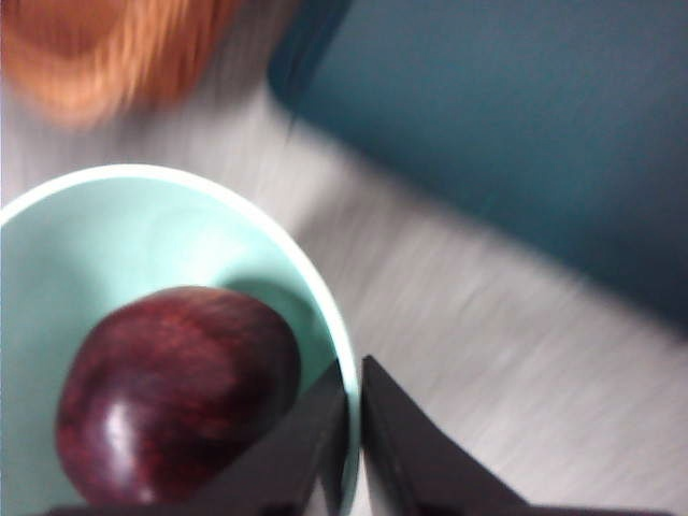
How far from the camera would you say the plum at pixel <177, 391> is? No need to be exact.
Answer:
The plum at pixel <177, 391> sits about 11 centimeters away.
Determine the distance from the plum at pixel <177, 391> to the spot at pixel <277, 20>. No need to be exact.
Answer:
Best guess: 21 centimeters.
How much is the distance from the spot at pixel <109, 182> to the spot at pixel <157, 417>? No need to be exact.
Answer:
About 6 centimeters.
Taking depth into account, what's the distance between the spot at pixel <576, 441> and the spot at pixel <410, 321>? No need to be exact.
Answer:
roughly 8 centimeters
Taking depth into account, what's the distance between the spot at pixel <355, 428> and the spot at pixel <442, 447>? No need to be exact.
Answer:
Approximately 3 centimeters.
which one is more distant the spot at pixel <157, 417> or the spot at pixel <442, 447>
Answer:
The farther one is the spot at pixel <157, 417>.
